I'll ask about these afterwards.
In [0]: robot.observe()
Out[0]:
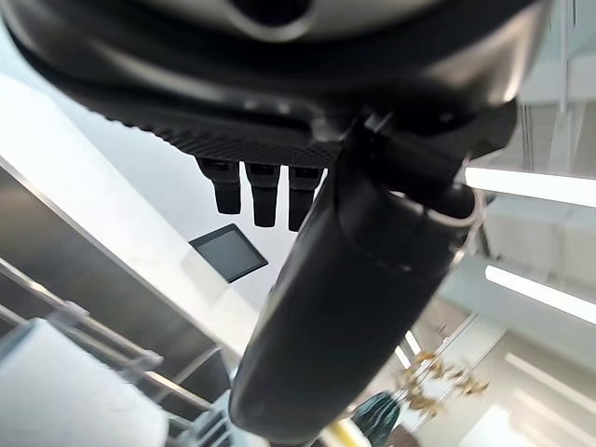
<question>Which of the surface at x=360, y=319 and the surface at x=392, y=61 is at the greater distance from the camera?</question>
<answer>surface at x=360, y=319</answer>
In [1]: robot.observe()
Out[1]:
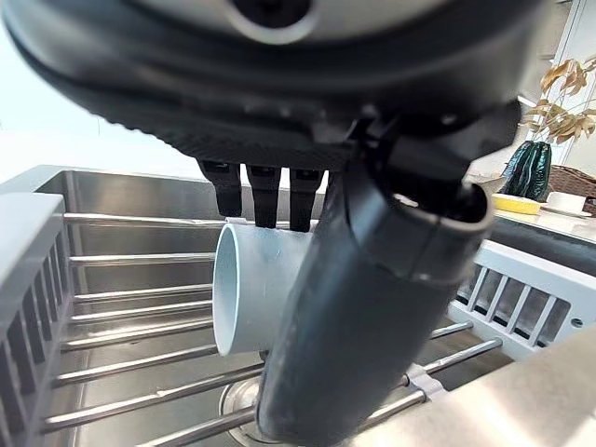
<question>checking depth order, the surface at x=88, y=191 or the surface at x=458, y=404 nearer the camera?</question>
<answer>surface at x=458, y=404</answer>
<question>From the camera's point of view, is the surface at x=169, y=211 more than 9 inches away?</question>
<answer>yes</answer>
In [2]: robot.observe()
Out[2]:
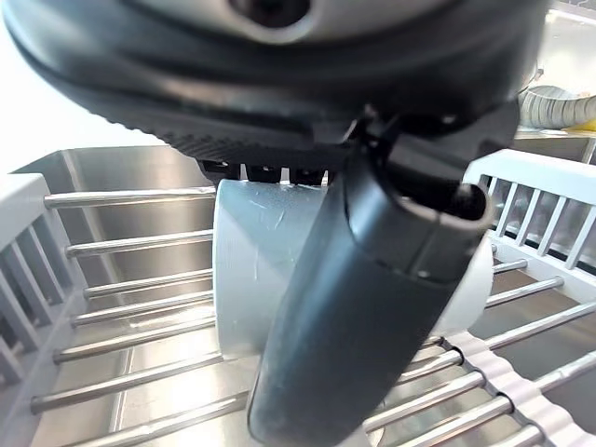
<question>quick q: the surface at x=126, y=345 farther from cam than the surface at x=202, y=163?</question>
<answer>yes</answer>
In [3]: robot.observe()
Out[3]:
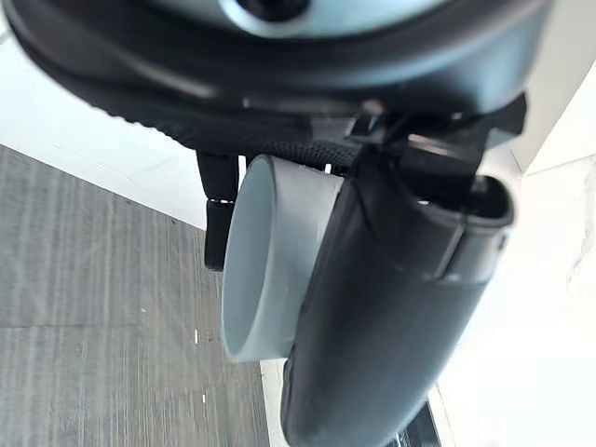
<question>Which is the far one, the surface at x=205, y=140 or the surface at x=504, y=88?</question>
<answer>surface at x=205, y=140</answer>
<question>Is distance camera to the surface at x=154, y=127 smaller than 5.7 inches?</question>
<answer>yes</answer>
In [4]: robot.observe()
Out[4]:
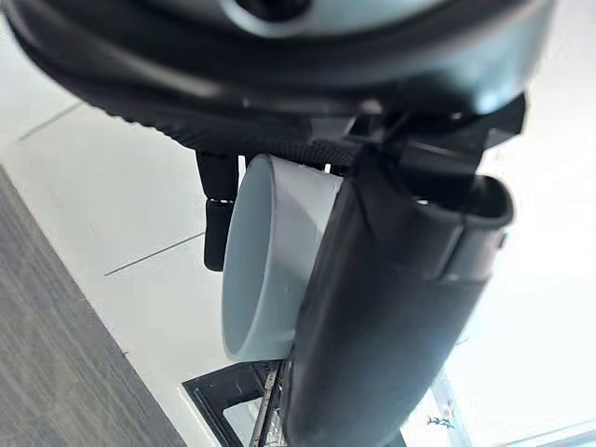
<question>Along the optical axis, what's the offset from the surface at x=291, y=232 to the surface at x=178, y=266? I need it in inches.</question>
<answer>28.1</answer>
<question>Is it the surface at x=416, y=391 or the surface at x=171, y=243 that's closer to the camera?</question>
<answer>surface at x=416, y=391</answer>
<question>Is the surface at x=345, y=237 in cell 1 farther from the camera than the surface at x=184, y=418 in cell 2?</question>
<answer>no</answer>
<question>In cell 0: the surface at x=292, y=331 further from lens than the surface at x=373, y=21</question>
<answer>yes</answer>
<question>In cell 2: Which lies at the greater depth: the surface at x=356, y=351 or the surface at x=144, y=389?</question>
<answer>surface at x=144, y=389</answer>
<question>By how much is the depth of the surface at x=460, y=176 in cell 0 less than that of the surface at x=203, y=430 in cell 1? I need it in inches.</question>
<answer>2.4</answer>
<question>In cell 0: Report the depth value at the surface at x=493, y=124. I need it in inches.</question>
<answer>2.1</answer>
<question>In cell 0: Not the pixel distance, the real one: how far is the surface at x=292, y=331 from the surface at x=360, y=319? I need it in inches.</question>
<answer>0.7</answer>
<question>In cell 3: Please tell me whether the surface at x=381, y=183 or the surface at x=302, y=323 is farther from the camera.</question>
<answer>surface at x=302, y=323</answer>
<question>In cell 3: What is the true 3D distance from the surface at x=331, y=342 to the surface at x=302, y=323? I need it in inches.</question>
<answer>0.5</answer>
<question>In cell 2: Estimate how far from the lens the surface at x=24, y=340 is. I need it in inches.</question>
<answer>5.1</answer>
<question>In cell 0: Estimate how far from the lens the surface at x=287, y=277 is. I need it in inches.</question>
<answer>2.8</answer>
